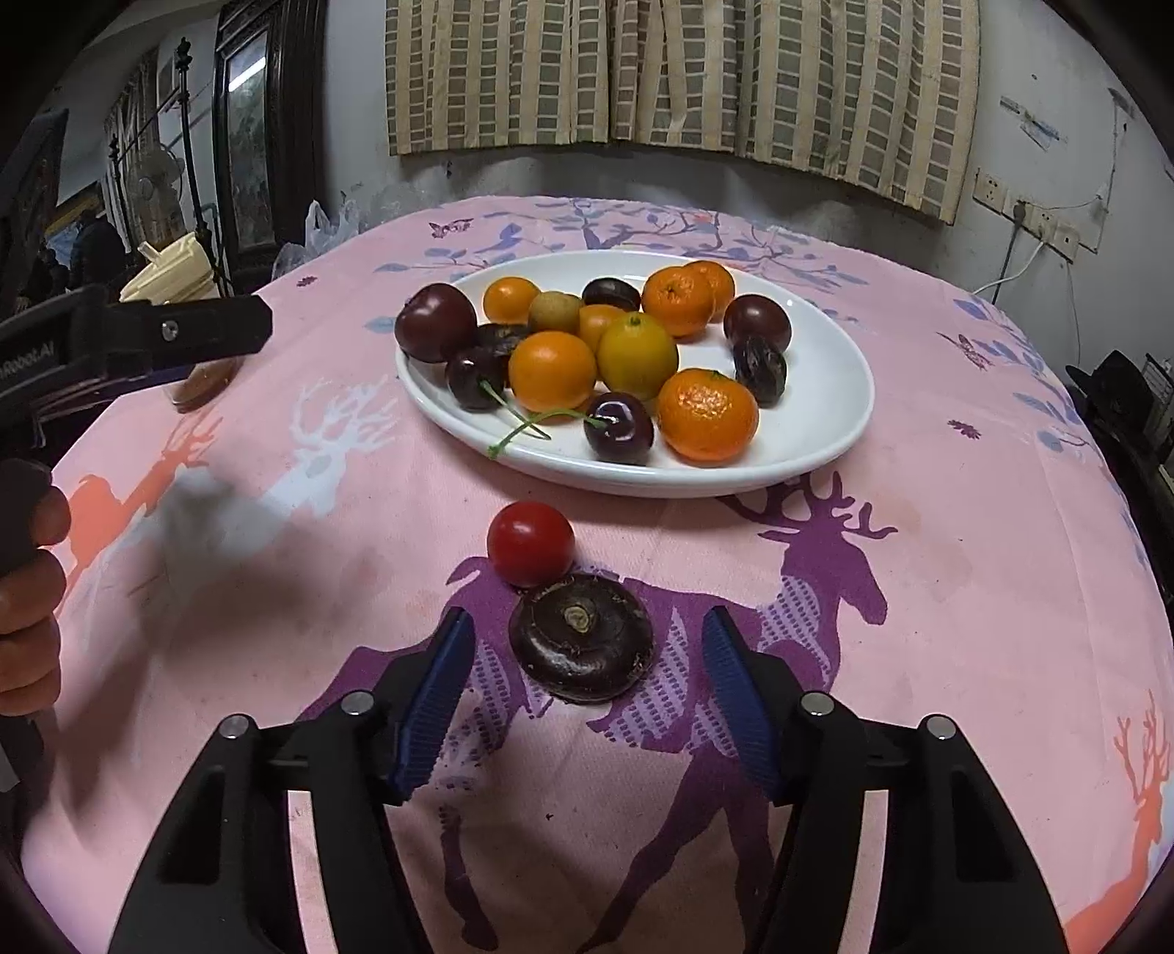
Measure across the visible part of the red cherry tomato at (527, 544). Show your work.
Physical span ≈ 2.9 cm
Opposite edges: (486, 544), (575, 544)
Span in the image = 575 - 486 = 89 px
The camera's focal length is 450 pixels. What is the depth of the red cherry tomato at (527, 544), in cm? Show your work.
Distance from the camera = focal length · physical span / span in the image = 450 · 2.9 / 89 = 14.7 cm
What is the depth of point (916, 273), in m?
0.434
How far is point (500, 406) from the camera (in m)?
0.209
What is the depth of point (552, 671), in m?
0.117
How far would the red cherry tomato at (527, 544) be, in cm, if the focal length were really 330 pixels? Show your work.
Distance from the camera = focal length · physical span / span in the image = 330 · 2.9 / 89 = 10.8 cm
